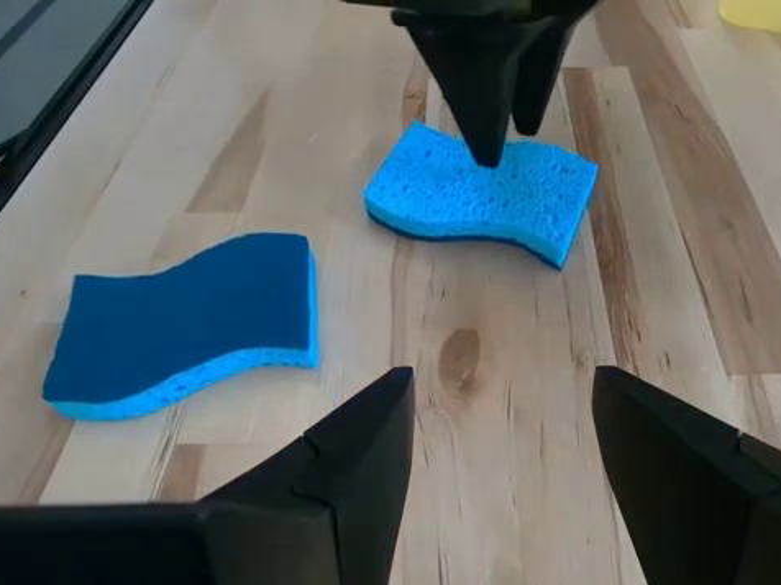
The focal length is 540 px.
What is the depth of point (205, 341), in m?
0.217
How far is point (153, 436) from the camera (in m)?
0.208
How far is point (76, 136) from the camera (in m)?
0.324
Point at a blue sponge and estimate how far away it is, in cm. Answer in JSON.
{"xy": [164, 330], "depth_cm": 22.0}
